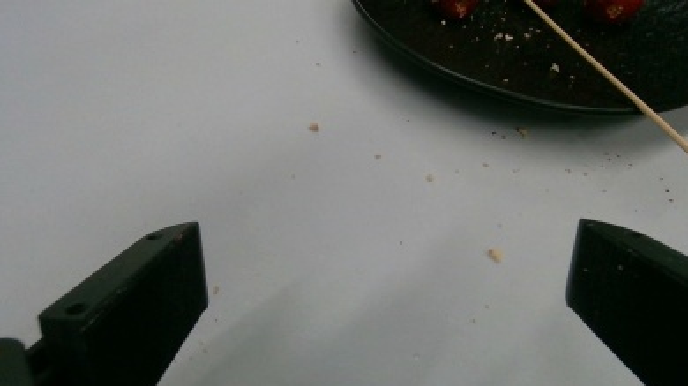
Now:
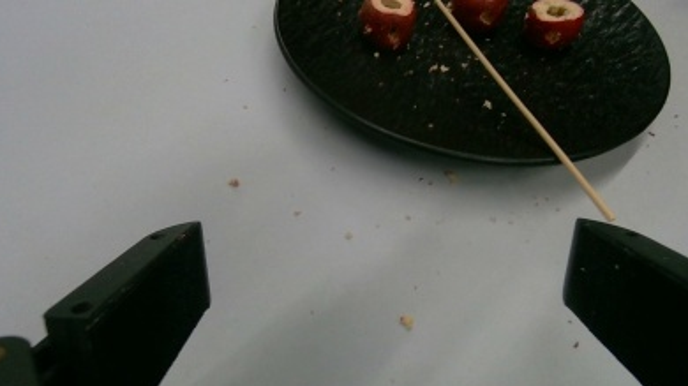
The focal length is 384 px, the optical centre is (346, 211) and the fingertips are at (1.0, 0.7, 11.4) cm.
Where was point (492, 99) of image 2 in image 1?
[559, 63]
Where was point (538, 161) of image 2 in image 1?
[617, 110]
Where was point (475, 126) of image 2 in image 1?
[547, 84]
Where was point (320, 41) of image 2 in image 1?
[390, 7]
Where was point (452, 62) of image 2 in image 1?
[515, 33]
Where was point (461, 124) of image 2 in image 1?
[533, 81]
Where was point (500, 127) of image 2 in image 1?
[571, 86]
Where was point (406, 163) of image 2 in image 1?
[478, 118]
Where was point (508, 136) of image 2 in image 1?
[582, 93]
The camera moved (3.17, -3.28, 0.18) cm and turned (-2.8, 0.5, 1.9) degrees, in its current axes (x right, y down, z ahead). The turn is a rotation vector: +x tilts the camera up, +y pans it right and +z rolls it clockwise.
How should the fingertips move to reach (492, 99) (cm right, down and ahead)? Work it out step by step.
Same point in image 1: (559, 63)
Lens distortion: small
Without the rotation = (559, 63) rotated by (2.8, -0.5, -1.9) degrees = (554, 35)
Shift in y = 35 - 99 = -64 px
Pixels from centre = 35 - 211 = -176 px
Depth = (focal length * move down - pixels from centre * move ahead) / shift = (384 * (-3.28) - (-176) * 0.18) / (-64) = (-1259.52 - (-31.68)) / (-64) = -1227.84 / (-64) = 19.2 cm
Right of the camera = (x - centre x) * depth / focal length = (492 - 346) * 19.2 / 384 = 7.3 cm
Down from the camera = (y - centre y) * depth / focal length = (99 - 211) * 19.2 / 384 = -5.6 cm
From the fingertips = (right, down, depth) - fingertips = (7.3, -5.6, 19.2) - (1.0, 0.7, 11.4) = (6.3, -6.3, 7.8) cm
Between the fingers? no
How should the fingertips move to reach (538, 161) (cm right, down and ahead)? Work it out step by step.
Same point in image 1: (617, 110)
Lens distortion: small
Without the rotation = (617, 110) rotated by (2.8, -0.5, -1.9) degrees = (612, 81)
Shift in y = 81 - 161 = -80 px
Pixels from centre = 81 - 211 = -130 px
Depth = (focal length * move down - pixels from centre * move ahead) / shift = (384 * (-3.28) - (-130) * 0.18) / (-80) = (-1259.52 - (-23.4)) / (-80) = -1236.12 / (-80) = 15.5 cm
Right of the camera = (x - centre x) * depth / focal length = (538 - 346) * 15.5 / 384 = 7.8 cm
Down from the camera = (y - centre y) * depth / focal length = (161 - 211) * 15.5 / 384 = -2.0 cm
From the fingertips = (right, down, depth) - fingertips = (7.8, -2.0, 15.5) - (1.0, 0.7, 11.4) = (6.8, -2.7, 4.1) cm
Between the fingers? no
